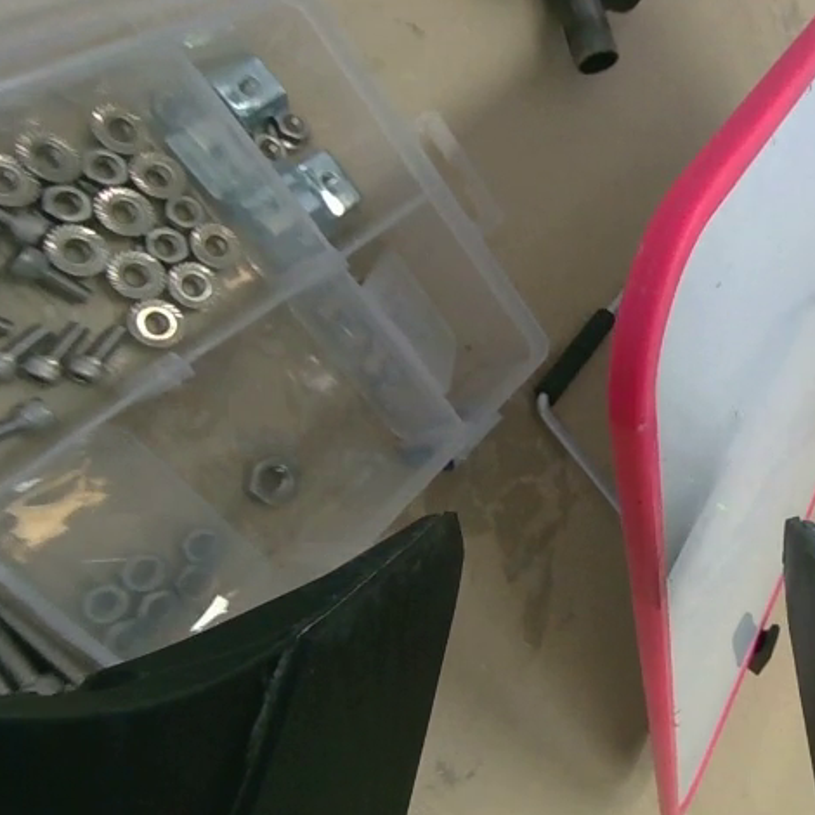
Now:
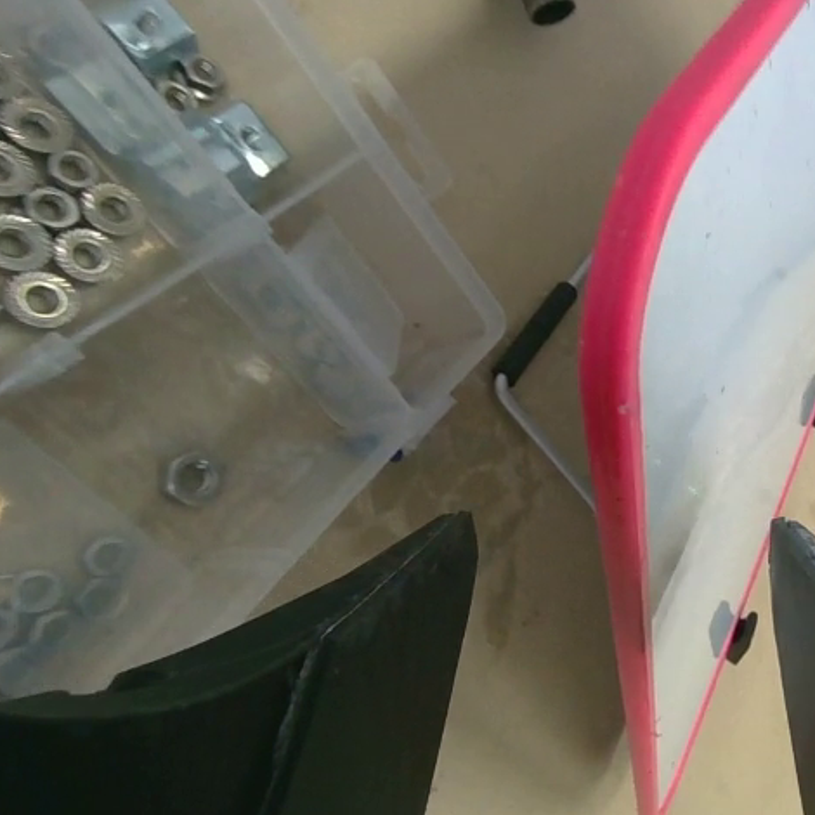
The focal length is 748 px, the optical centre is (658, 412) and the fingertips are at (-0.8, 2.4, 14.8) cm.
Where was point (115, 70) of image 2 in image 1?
[222, 126]
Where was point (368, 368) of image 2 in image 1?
[425, 386]
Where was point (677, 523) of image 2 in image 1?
[694, 528]
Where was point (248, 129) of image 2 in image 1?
[328, 174]
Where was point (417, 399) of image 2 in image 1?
[468, 415]
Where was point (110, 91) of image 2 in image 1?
[217, 144]
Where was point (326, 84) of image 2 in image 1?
[396, 134]
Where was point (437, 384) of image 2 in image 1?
[486, 401]
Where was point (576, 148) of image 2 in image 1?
[617, 185]
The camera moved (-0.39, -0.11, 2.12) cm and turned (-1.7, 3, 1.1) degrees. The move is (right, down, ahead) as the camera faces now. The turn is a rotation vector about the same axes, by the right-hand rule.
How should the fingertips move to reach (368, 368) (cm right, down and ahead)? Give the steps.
Match in image 1: (425, 386)
Lens distortion: small, but the shift is too small to rely on once the turn is undone
Depth ≈ 20.2 cm
Right of the camera = (x − centre x) × depth ÷ focal length = (368 − 658) × 20.2 ÷ 748 = -7.8 cm
Down from the camera = (y − centre y) × depth ÷ focal length = (368 − 412) × 20.2 ÷ 748 = -1.2 cm
Offset = (right, down, depth) − fingertips = (-7.8, -1.2, 20.2) − (-0.8, 2.4, 14.8) = (-7.0, -3.6, 5.4) cm
Between the fingers? no
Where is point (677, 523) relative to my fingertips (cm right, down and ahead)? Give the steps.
Match in image 1: (694, 528)
Lens distortion: small
With the camera's turn undone = (694, 528) rotated by (1.7, -3, -1.1) degrees = (657, 505)
Shift in x = 657 − 677 = -20 px
Pixels from centre = 657 − 658 = -1 px
Depth = (focal length × move right − pixels from centre × move ahead) ÷ shift = (748 × (-0.39) − (-1) × 2.12) ÷ (-20) = (-291.72 − (-2.12)) ÷ (-20) = -289.6 ÷ (-20) = 14.5 cm
Right of the camera = (x − centre x) × depth ÷ focal length = (677 − 658) × 14.5 ÷ 748 = 0.4 cm
Down from the camera = (y − centre y) × depth ÷ focal length = (523 − 412) × 14.5 ÷ 748 = 2.2 cm
Offset = (right, down, depth) − fingertips = (0.4, 2.2, 14.5) − (-0.8, 2.4, 14.8) = (1.2, -0.2, -0.3) cm
Between the fingers? yes
